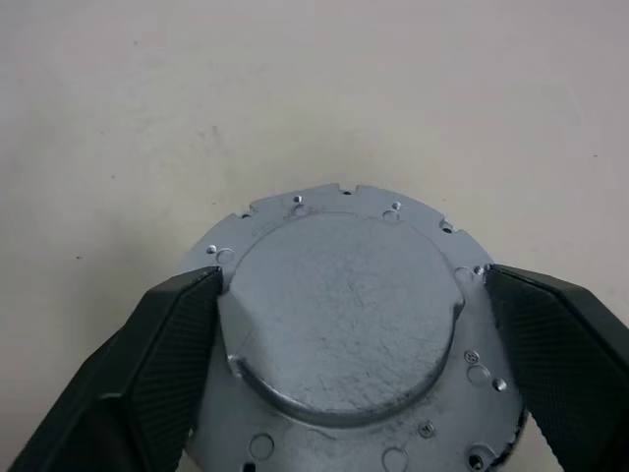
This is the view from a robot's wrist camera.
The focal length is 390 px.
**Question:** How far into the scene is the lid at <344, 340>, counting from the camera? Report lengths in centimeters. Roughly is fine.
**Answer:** Roughly 8 centimeters.

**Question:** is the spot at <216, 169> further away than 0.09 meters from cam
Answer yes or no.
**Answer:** Yes.

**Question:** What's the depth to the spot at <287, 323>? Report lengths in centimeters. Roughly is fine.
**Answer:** Roughly 9 centimeters.

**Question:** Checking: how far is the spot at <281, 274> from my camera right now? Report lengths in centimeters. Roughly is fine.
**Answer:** Roughly 9 centimeters.

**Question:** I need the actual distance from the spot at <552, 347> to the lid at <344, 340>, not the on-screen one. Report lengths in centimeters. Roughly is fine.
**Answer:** Roughly 4 centimeters.

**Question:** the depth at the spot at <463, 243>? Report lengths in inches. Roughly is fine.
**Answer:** Roughly 4 inches.

